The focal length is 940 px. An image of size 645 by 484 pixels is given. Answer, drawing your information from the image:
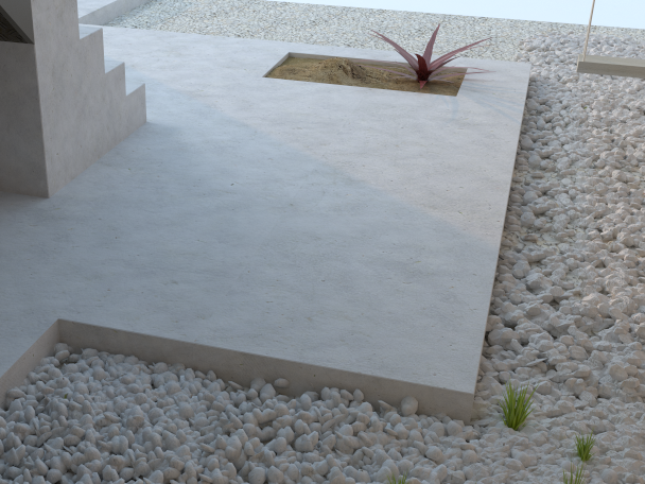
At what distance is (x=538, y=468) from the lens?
7.59 feet

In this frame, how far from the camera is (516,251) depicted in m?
3.45

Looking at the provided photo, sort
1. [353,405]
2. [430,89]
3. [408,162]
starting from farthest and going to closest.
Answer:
[430,89] > [408,162] > [353,405]

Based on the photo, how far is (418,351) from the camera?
2.62 meters

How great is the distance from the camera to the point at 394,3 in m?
10.4

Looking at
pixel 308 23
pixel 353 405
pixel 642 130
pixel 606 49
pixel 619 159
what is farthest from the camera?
pixel 308 23

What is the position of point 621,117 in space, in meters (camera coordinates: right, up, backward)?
(1.48, 0.62, -4.85)

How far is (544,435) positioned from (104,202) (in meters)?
1.83

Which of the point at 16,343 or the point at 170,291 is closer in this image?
the point at 16,343

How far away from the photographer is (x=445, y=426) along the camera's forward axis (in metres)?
2.43

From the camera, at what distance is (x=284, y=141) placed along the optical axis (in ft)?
13.5

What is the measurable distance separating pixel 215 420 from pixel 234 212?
1.14 metres

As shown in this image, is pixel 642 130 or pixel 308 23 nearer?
pixel 642 130

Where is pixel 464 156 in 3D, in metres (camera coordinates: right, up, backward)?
(0.59, 0.36, -4.02)

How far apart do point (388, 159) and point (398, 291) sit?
1.14m

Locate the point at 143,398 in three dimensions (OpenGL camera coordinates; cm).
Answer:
(-48, -42, -246)

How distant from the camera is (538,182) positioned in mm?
4003

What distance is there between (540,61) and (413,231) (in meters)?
2.83

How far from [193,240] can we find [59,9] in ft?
3.24

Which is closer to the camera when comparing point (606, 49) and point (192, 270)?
point (192, 270)

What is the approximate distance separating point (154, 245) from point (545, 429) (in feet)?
4.62

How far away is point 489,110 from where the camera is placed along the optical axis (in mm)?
4601

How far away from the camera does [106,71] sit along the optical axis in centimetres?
380
